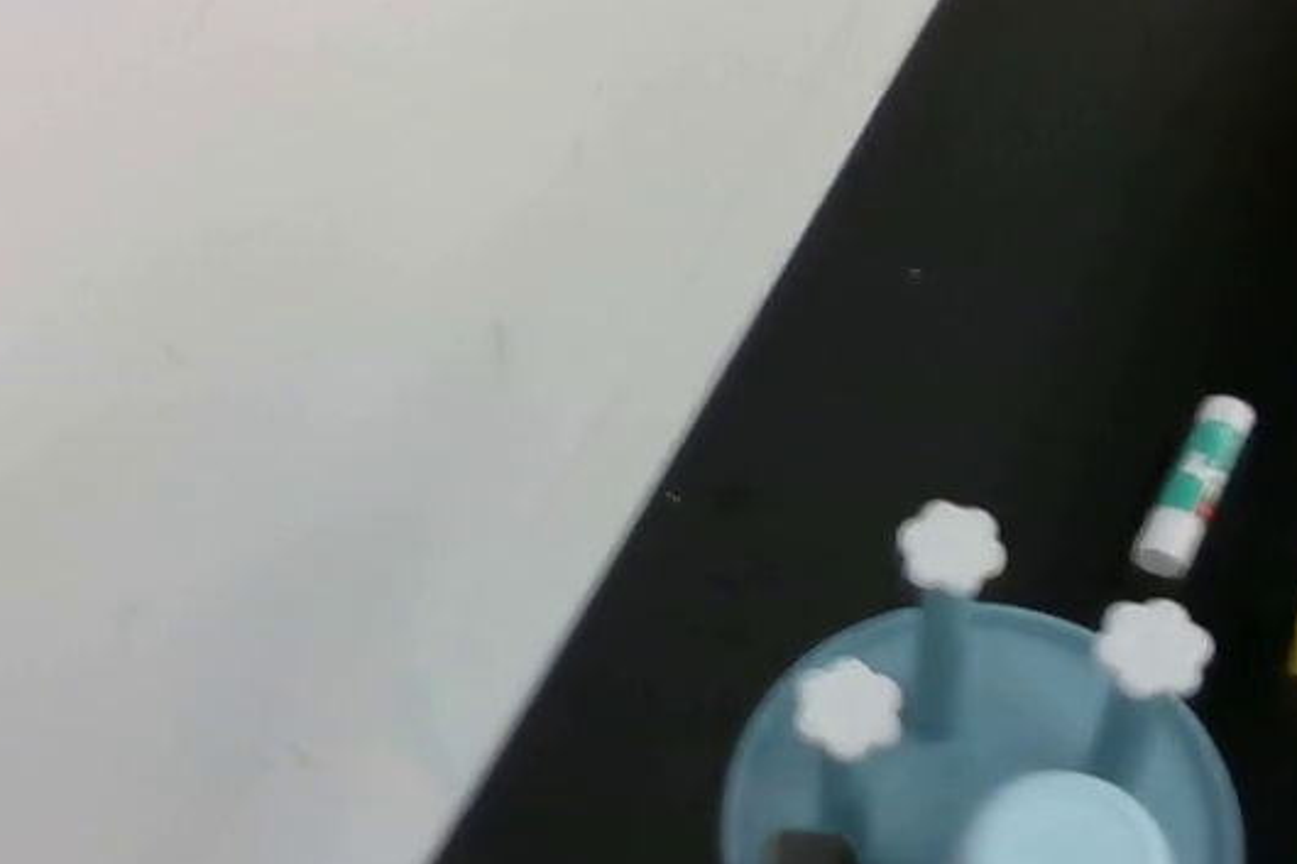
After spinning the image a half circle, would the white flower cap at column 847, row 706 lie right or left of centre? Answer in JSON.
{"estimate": "left"}
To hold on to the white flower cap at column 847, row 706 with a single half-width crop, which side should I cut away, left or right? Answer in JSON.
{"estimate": "left"}
